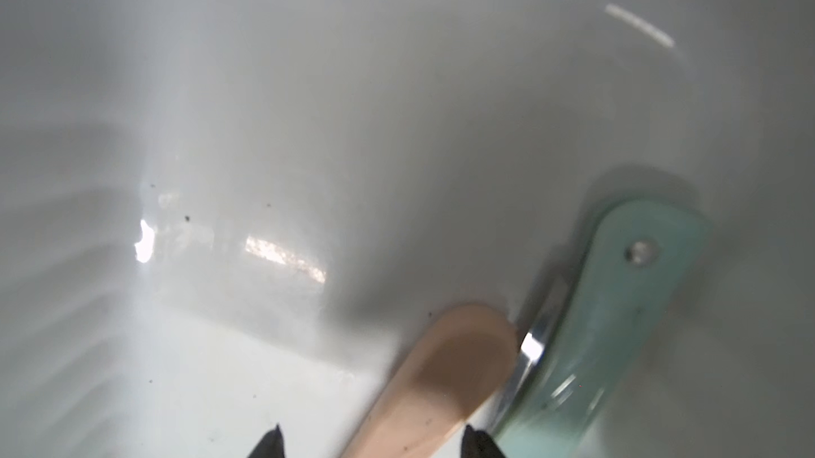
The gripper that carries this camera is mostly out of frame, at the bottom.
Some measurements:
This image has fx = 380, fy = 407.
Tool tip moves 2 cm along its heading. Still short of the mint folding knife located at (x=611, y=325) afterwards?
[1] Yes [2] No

[2]

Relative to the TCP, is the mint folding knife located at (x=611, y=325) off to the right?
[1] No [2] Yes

[2]

